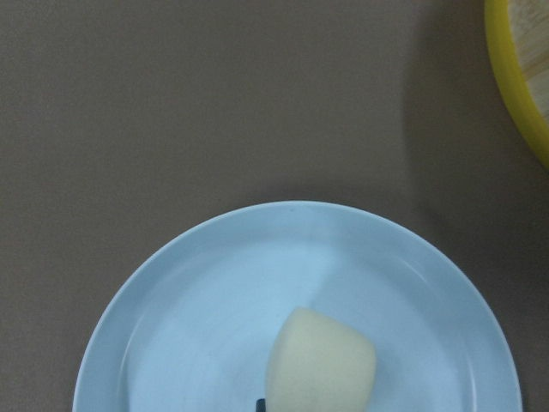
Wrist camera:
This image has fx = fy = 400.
From the camera, how far is pixel (505,17), in inches? Round it. -> 7 in
How far from pixel (221,397) is pixel (56,336), in inches? Round it. -> 3 in
For this image, determine the depth of pixel (198,366). (in inches) Round it. -> 7 in
Give me the range from the camera to pixel (302,157). (in inches) Round it. -> 7 in
Can you measure pixel (442,28) to pixel (302,157), in inches? Round it. -> 4 in
From the camera, how far is pixel (325,270), in inches? Round it. -> 7 in
Give the 3D distance separating pixel (505,17) and pixel (325,270). (in inches) Round it. -> 5 in
How much distance separates the camera from pixel (221,397), in inches? Round it. -> 7 in
